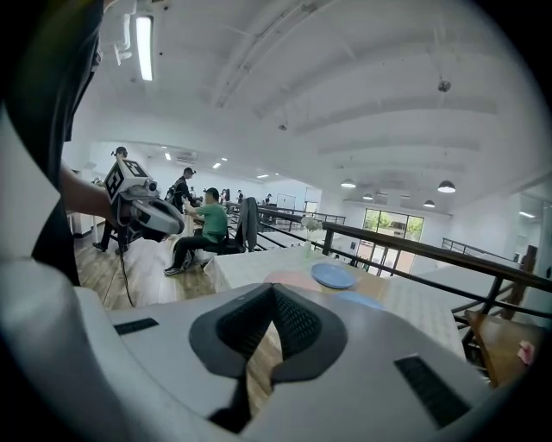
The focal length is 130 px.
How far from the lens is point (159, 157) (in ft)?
13.32

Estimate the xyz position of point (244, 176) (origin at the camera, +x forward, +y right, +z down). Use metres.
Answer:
(5.561, -1.358, -1.922)

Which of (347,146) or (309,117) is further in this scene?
(347,146)

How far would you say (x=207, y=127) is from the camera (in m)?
2.50

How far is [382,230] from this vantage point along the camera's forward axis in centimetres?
462.8

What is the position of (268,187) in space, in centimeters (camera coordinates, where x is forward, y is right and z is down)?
(578.9, -28.6, -144.5)

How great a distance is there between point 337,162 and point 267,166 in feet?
8.72

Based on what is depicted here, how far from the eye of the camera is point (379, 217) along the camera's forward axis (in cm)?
477.0

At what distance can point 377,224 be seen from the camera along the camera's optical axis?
4.84 m

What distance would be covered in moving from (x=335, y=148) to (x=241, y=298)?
4.67 m

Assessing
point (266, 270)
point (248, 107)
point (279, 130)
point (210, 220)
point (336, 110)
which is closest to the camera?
point (266, 270)

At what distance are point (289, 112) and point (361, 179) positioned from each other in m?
3.99

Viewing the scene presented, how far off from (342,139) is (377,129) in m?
1.01

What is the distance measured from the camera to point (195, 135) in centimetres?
246.6

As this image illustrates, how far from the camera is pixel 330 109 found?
2.28m

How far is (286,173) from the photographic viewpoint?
433.3cm

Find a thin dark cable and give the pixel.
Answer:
(125, 277)

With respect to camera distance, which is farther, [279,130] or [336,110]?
[279,130]
